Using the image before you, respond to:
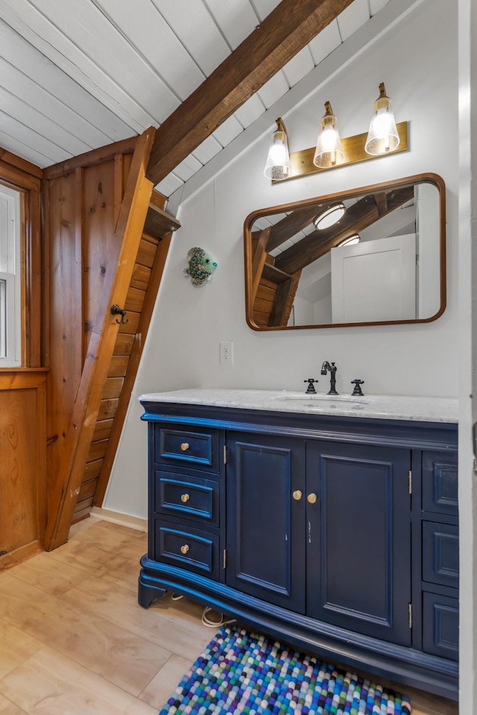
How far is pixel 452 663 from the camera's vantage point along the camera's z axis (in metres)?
1.01

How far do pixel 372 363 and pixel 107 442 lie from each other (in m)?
1.70

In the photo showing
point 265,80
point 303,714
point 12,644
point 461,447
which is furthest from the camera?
point 265,80

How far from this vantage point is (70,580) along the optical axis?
5.57 ft

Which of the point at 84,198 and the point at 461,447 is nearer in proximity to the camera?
the point at 461,447

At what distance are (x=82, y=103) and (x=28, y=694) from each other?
2.28 metres

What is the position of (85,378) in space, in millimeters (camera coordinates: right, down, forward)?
(-829, 115, 1859)

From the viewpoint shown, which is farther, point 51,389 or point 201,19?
point 51,389

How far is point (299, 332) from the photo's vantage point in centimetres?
176

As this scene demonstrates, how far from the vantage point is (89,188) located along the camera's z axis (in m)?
1.92

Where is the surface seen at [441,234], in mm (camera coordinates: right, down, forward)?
(853, -515, 1444)

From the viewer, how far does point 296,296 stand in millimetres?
1774

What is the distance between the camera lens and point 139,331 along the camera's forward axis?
219 cm

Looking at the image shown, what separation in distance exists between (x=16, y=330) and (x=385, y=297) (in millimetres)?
1992

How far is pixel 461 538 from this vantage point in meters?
0.47

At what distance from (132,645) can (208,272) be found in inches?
67.9

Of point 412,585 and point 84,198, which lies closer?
point 412,585

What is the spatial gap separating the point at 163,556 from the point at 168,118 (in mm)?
2067

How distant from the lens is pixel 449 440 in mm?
1012

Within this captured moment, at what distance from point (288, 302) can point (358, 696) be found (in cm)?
154

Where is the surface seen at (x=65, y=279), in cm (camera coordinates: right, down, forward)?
(-100, -45, 198)

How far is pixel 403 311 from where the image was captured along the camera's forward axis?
5.02 feet

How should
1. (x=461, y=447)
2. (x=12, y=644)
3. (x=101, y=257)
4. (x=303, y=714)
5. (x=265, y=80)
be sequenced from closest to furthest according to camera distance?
1. (x=461, y=447)
2. (x=303, y=714)
3. (x=12, y=644)
4. (x=265, y=80)
5. (x=101, y=257)
